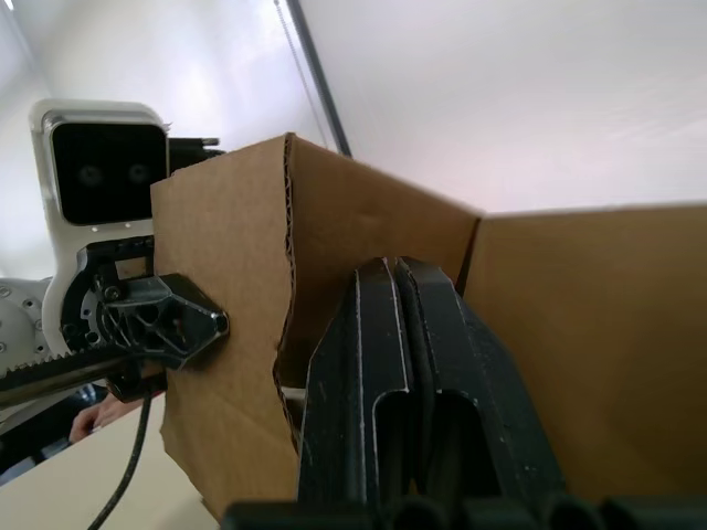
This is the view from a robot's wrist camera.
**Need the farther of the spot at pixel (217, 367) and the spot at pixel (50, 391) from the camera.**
The spot at pixel (50, 391), by depth.

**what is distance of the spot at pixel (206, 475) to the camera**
About 5.2 in from the camera.

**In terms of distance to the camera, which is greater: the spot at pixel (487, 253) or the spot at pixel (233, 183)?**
That's the spot at pixel (487, 253).

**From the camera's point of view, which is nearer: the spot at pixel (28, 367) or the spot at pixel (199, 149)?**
The spot at pixel (28, 367), I think.

